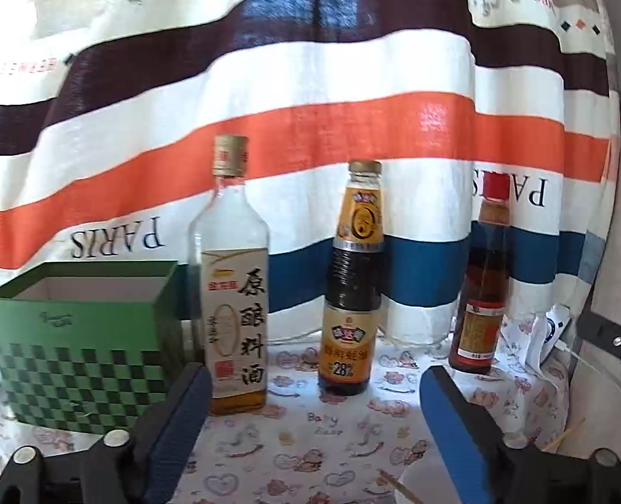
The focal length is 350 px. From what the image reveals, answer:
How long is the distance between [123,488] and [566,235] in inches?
20.86

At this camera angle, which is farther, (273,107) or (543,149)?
(543,149)

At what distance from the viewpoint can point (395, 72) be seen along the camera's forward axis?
0.974ft

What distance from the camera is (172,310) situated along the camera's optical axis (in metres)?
0.296

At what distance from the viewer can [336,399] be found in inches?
13.52

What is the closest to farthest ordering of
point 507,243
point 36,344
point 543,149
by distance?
point 36,344 < point 543,149 < point 507,243

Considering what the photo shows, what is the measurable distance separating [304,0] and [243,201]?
215 mm

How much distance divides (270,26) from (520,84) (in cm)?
29.7

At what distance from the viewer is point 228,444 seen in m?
0.291

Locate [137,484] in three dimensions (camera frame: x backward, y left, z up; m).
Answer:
(-0.059, 0.040, -0.052)

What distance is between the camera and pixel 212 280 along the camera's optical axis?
0.276 m

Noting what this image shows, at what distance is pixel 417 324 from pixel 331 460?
0.171 m

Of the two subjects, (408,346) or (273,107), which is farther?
(408,346)

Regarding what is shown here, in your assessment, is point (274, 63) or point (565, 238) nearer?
point (274, 63)

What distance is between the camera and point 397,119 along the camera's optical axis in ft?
1.019

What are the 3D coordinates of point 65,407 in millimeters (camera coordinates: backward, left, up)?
(-229, 219, -133)

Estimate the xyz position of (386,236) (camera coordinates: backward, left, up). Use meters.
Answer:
(-0.349, -0.077, 0.016)

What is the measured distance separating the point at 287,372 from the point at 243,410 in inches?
3.62

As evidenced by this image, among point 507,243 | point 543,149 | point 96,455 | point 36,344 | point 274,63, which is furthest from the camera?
point 507,243

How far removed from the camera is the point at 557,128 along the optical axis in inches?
12.68

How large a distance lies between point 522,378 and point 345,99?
408 mm

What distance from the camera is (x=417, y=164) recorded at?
0.997ft

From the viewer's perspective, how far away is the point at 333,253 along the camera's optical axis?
0.345 m
